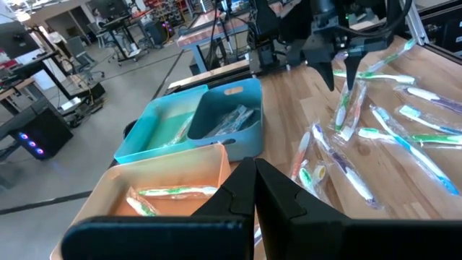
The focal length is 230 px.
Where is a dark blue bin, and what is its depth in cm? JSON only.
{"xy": [241, 92], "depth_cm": 56.8}
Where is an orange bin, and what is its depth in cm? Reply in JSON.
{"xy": [196, 166], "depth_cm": 44.9}
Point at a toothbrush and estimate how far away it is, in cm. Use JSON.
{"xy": [342, 162], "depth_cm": 36.6}
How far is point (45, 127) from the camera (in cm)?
300.1
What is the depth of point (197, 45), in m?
1.729
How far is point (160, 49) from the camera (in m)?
5.538
